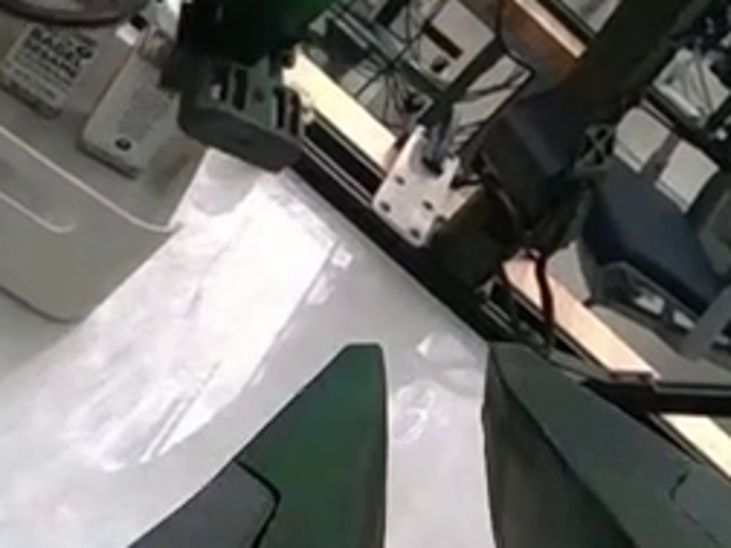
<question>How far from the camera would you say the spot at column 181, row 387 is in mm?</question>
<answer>About 475 mm.</answer>
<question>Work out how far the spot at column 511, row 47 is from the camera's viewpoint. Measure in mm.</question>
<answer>Depth: 1635 mm.</answer>
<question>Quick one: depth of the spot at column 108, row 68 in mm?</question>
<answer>514 mm or so.</answer>
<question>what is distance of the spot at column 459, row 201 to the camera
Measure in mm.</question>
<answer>Roughly 783 mm.</answer>
